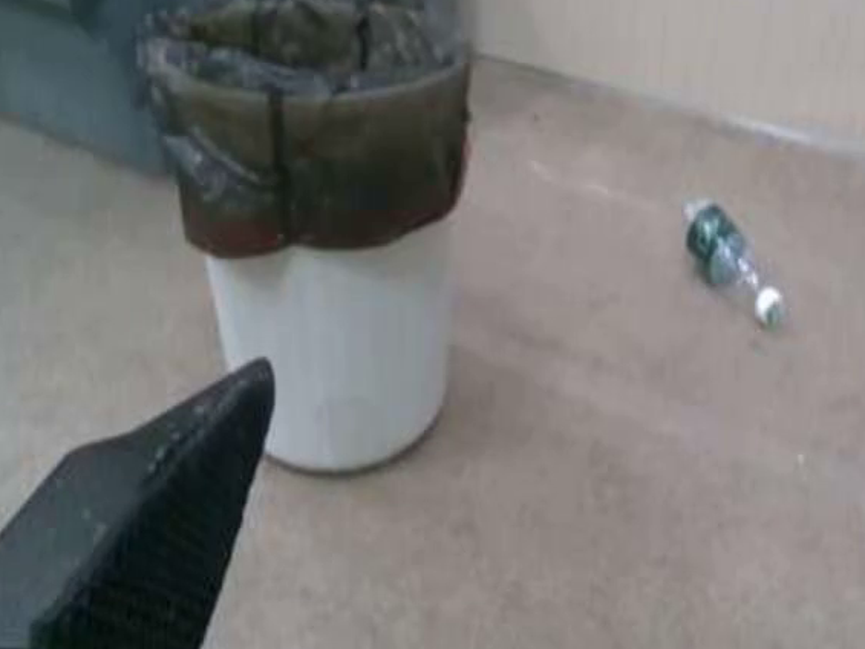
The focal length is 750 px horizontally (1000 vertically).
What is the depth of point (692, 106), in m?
1.503
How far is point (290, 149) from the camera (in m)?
0.499
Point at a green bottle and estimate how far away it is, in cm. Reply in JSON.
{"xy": [715, 241], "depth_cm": 95.2}
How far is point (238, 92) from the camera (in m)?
0.480
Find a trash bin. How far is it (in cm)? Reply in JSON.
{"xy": [306, 103], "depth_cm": 49.0}
